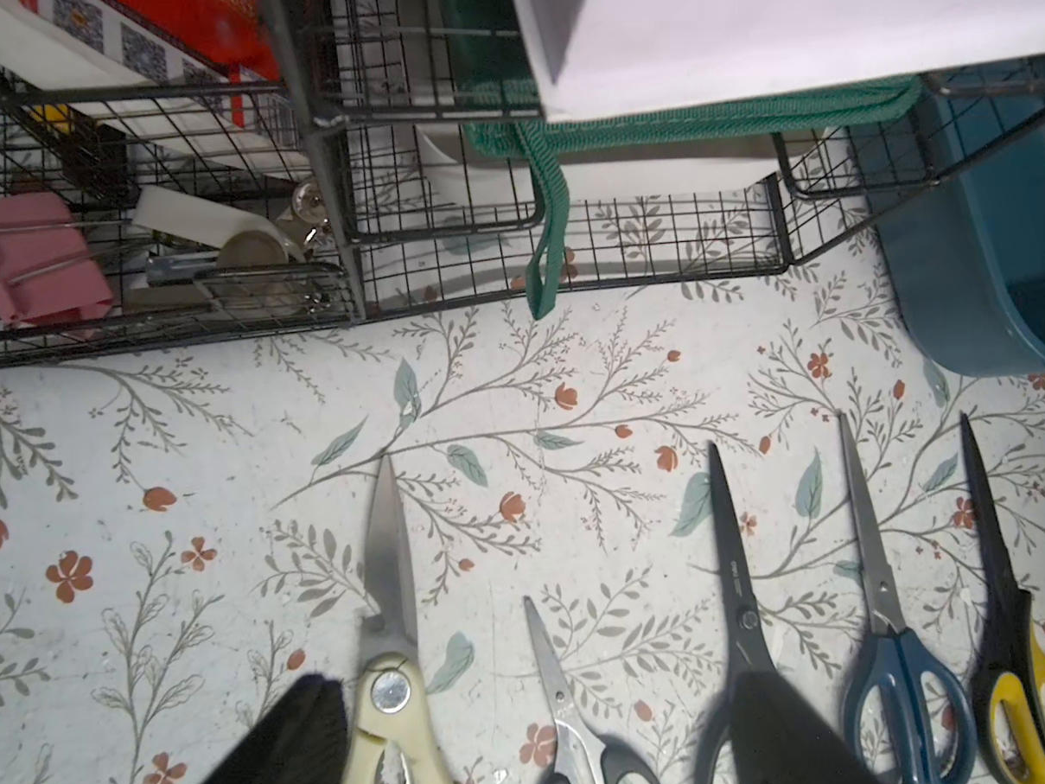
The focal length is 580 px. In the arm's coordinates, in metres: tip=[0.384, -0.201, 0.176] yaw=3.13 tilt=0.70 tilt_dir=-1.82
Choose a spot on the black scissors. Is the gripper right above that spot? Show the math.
Black scissors: pixel (748, 648)
Spot straight below the gripper: (459, 579)
Error right in the picture ~ 0.134 m
Error up in the picture ~ -0.032 m
Picture right, in the arm's axes = (cos(yaw), sin(yaw)) = (cos(3.13), sin(3.13)) = (-1.000, 0.012)
Picture up, in the arm's axes = (-sin(yaw), cos(yaw)) = (-0.012, -1.000)
Move = error right * picture right + error up * picture up = 0.134 * (-1.000, 0.012) + (-0.032) * (-0.012, -1.000) = (-0.134, 0.034) m
New position = tip + move = (0.384, -0.201) + (-0.134, 0.034) = (0.250, -0.167) m
Length of the move = sqrt((-0.134)**2 + 0.034**2) = 0.138 m
Lined up (within 0.02 m)? 0.138 >= 0.02, so no
